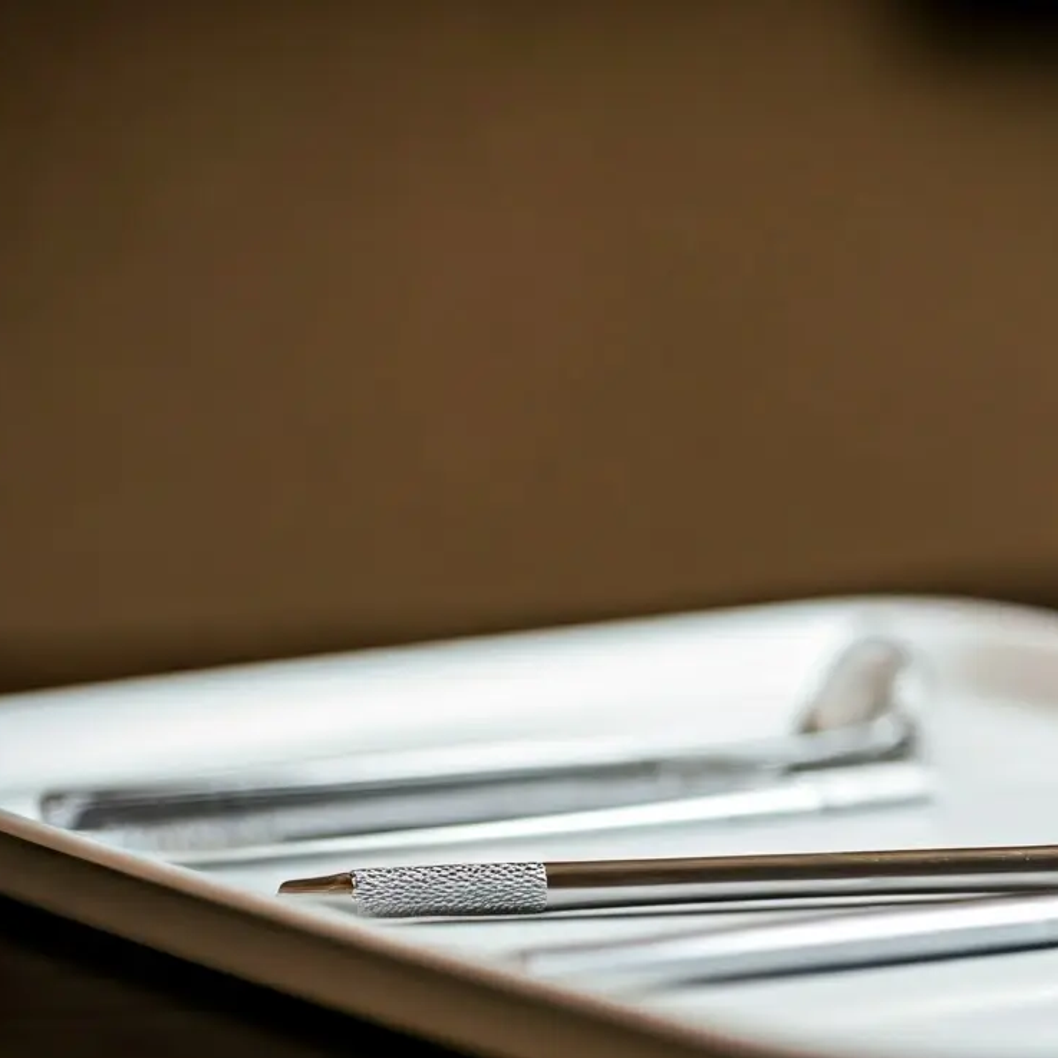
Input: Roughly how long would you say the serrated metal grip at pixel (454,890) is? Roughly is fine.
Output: 3 centimetres
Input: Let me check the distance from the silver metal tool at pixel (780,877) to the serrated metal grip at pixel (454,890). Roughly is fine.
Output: 4 centimetres
